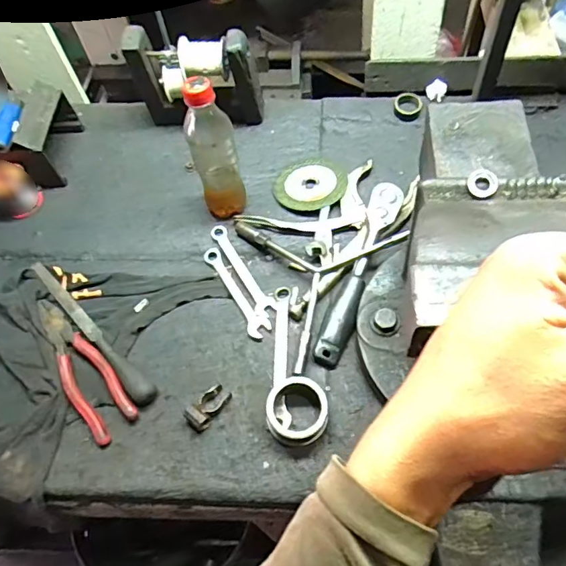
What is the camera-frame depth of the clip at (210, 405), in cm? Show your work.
Edges: (222, 385), (189, 425)
Physical size parallel to the image plane ≈ 5.5 cm
Size in the image = √((222 − 189)² + (425 − 385)²) = 52 px
Focal length ≈ 500 px
Depth = focal length × physical size / size in the image = 500 × 5.5 / 52 = 52.9 cm
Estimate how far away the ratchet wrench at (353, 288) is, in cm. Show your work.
Edges: (392, 183), (320, 364)
Physical size parallel to the image plane ≈ 23.2 cm
Size in the image = √((392 − 320)² + (364 − 183)²) = 195 px
Depth = focal length × physical size / size in the image = 500 × 23.2 / 195 = 59.5 cm
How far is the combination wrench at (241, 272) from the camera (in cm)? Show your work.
Edges: (213, 227), (267, 308)
Physical size parallel to the image plane ≈ 12.1 cm
Size in the image = √((267 − 213)² + (308 − 227)²) = 97 px
Depth = focal length × physical size / size in the image = 500 × 12.1 / 97 = 62.4 cm
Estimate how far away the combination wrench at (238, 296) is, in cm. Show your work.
Edges: (209, 248), (263, 337)
Physical size parallel to the image plane ≈ 12.7 cm
Size in the image = √((263 − 209)² + (337 − 248)²) = 104 px
Depth = focal length × physical size / size in the image = 500 × 12.7 / 104 = 61.1 cm
